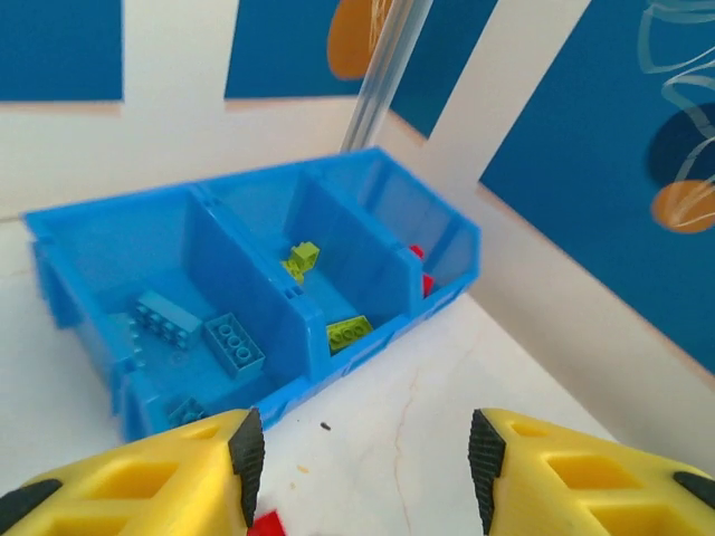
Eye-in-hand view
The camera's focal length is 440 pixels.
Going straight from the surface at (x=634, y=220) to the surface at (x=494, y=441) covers twenty-two inches.
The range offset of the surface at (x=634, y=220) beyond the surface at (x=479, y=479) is seventeen inches.
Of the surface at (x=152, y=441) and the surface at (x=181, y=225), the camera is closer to the surface at (x=152, y=441).
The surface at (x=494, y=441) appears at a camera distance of three inches.
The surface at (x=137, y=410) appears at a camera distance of twelve inches.
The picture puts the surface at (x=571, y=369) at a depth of twenty-five inches.
